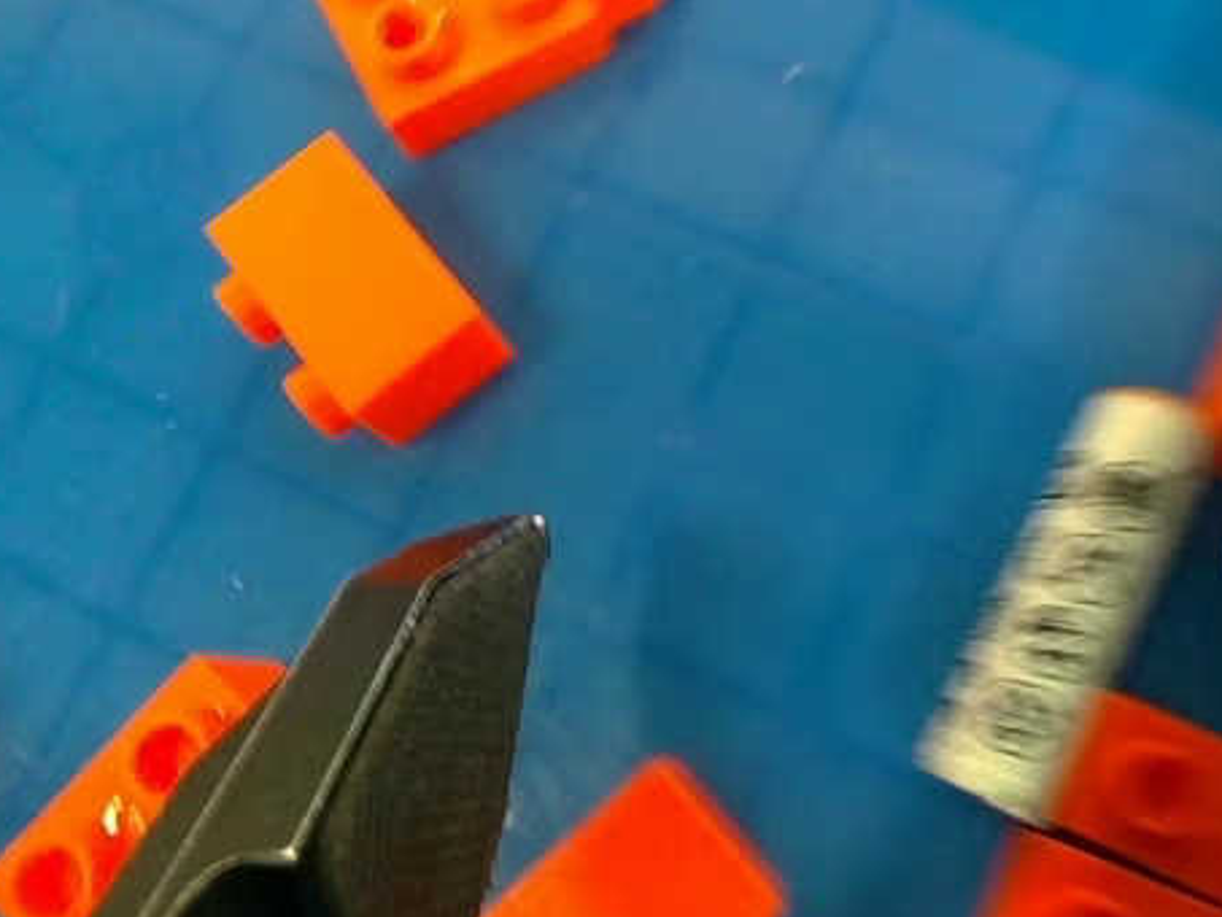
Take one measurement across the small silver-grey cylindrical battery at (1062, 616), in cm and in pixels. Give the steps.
Physical size ~ 4.8 cm
Edges: (975, 797), (1169, 394)
Size in the image = sqrt((1169 - 975)**2 + (797 - 394)**2) = 447 px
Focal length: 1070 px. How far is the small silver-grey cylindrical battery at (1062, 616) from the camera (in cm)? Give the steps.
Depth = focal length * physical size / size in the image = 1070 * 4.8 / 447 = 11.5 cm
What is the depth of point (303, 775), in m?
0.062
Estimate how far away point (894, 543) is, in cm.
12.7
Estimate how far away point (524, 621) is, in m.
0.095
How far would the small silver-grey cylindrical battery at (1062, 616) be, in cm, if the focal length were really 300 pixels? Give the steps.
Depth = focal length * physical size / size in the image = 300 * 4.8 / 447 = 3.2 cm
